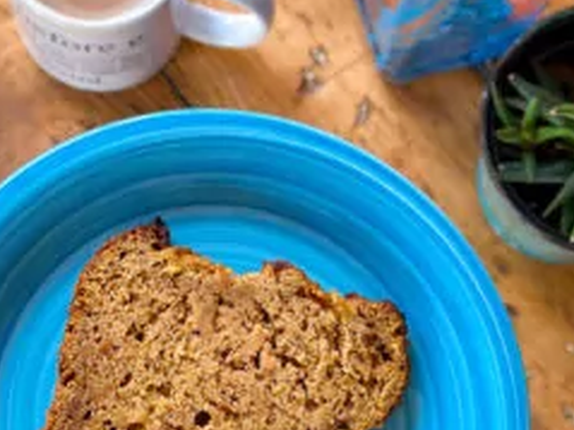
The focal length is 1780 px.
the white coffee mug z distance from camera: 58.4 cm
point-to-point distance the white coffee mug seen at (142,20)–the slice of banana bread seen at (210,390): 12.4 cm
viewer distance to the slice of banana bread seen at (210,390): 58.5 cm
